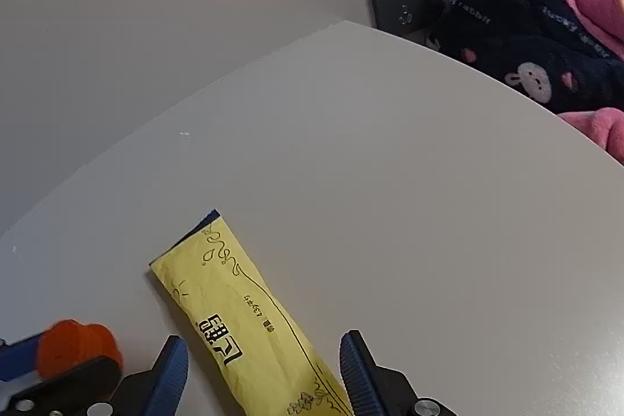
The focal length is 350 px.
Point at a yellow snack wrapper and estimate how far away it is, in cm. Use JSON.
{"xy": [295, 405], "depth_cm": 11.5}
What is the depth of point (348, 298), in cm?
15.4
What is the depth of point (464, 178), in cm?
16.7
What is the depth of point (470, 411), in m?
0.110
